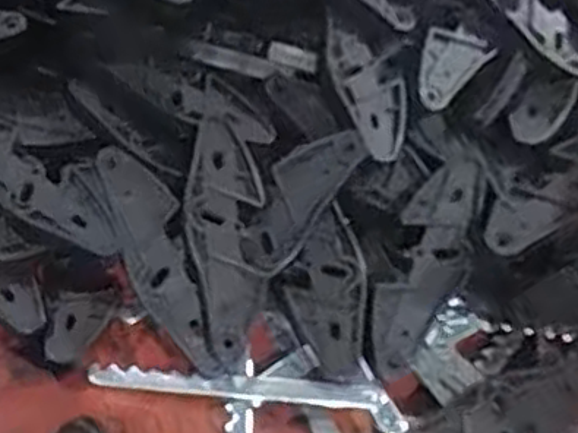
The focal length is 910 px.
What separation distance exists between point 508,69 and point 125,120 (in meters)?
0.218

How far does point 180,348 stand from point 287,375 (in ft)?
0.183

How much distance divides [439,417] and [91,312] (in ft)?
0.591

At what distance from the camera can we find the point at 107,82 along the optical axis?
489 millimetres

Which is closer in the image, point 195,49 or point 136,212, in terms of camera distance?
point 136,212

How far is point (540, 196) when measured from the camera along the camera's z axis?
504 millimetres

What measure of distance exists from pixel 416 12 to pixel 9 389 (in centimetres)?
30.5

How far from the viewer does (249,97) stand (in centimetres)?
51.9

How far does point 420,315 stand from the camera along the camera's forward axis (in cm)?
48.3

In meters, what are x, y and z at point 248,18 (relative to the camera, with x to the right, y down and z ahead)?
(-0.026, -0.112, 0.524)

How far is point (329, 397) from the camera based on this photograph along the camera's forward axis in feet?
1.510

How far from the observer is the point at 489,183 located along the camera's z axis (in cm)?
50.7

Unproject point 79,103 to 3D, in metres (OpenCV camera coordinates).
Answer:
(-0.115, -0.062, 0.485)

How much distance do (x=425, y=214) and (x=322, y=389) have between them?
0.347 feet

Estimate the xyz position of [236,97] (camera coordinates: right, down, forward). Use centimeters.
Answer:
(-3.2, -6.7, 51.7)

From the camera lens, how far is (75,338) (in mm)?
451

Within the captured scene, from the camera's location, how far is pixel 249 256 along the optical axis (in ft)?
1.537

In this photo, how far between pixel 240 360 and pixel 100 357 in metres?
0.072

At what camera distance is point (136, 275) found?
46.0cm
